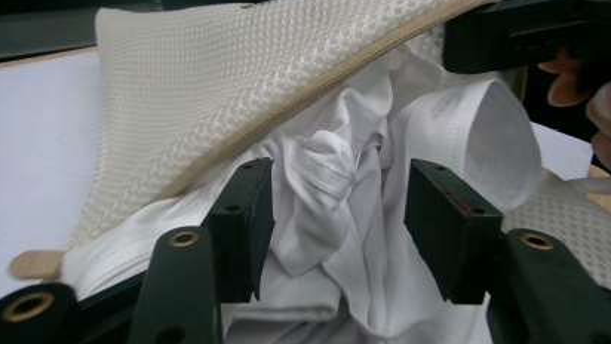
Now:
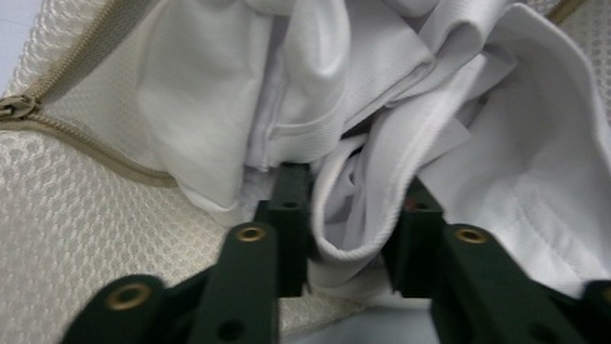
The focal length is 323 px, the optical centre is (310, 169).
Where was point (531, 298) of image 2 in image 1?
on the gripper
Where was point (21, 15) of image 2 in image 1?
[47, 136]
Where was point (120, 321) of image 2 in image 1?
on the gripper
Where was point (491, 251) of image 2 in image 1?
on the gripper
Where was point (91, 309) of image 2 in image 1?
on the gripper
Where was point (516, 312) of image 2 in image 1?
on the gripper
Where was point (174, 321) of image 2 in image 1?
on the gripper
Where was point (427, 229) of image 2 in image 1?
on the gripper
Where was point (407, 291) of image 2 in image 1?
on the gripper
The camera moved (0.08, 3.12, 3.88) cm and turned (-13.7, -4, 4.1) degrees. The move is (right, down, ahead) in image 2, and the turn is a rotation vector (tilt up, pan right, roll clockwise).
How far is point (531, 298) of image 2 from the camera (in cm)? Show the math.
Match in image 1: it moves with the camera, so can't triangulate
Depth by eye: about 5.2 cm
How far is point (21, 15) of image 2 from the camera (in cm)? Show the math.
Match in image 1: (47, 136)
Lens distortion: small
Without the rotation = (47, 136) rotated by (13.7, 4, -4.1) degrees = (67, 77)
Parallax in y = 77 - 15 = 62 px
Pixels from centre = 77 - 169 = -92 px
Depth = (focal length * move down - pixels from centre * move ahead) / parallax = (323 * 3.12 - (-92) * 3.88) / 62 = (1007.76 - (-356.96)) / 62 = 1364.72 / 62 = 22.0 cm
